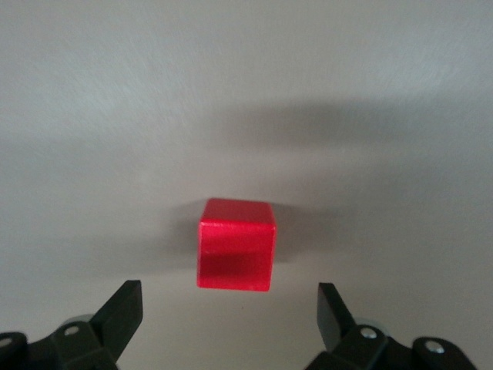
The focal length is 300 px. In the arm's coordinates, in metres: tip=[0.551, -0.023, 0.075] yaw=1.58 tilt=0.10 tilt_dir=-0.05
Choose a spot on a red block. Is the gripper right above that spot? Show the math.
Red block: at (236, 229)
Where the gripper would land: (233, 269)
Gap right in the image ≈ 0.002 m
Gap up in the image ≈ 0.029 m
Image right, in the arm's axes = (cos(yaw), sin(yaw)) = (cos(1.58), sin(1.58)) = (-0.009, 1.000)
Image up, in the arm's axes = (-sin(yaw), cos(yaw)) = (-1.000, -0.009)
Move = gap right × image right + gap up × image up = 0.002 × (-0.009, 1.000) + 0.029 × (-1.000, -0.009) = (-0.029, 0.002) m
Goal = tip + move = (0.551, -0.023) + (-0.029, 0.002) = (0.522, -0.021) m
Length of the move = √((-0.029)² + 0.002²) = 0.029 m
Lined up (within 0.02 m)? 0.029 ≥ 0.02, so no
